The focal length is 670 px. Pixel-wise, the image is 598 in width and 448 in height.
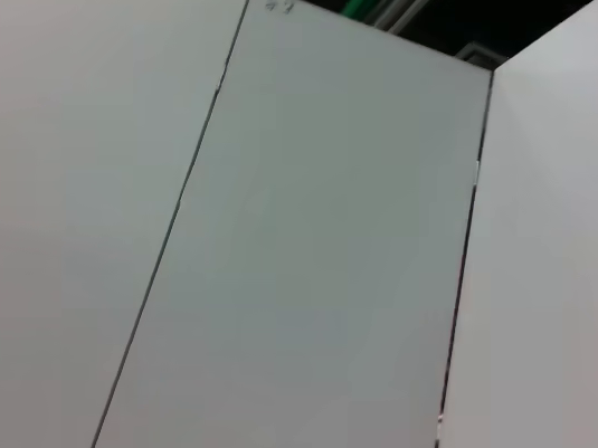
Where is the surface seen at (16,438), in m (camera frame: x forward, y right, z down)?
(0.726, -0.303, 0.230)

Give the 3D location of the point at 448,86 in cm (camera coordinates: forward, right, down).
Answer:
(105.6, 23.1, -21.3)

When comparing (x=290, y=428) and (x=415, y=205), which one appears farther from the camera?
(x=415, y=205)

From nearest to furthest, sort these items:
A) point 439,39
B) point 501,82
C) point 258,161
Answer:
point 258,161 < point 501,82 < point 439,39

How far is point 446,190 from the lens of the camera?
100.3 cm

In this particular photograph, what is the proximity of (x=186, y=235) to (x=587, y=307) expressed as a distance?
1.551 ft

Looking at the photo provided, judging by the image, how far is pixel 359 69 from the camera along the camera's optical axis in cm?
101.0

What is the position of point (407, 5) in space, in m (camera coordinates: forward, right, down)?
(2.169, 0.344, -0.697)

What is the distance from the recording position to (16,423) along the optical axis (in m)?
0.73

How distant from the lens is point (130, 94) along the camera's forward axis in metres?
0.88

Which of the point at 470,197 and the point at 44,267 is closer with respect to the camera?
the point at 44,267

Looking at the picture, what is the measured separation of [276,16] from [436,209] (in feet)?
1.20

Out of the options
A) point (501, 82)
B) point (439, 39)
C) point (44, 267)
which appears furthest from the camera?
point (439, 39)

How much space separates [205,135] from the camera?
901mm

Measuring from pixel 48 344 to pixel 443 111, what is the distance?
2.136 ft

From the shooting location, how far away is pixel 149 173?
861 millimetres

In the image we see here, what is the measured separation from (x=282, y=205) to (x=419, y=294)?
228 millimetres

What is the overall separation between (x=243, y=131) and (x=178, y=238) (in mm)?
178

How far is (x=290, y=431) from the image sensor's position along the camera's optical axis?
0.83 meters

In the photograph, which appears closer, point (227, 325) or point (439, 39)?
point (227, 325)

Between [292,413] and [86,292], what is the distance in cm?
28.9

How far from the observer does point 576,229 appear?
0.80 metres

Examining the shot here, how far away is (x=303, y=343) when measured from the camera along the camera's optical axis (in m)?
0.86
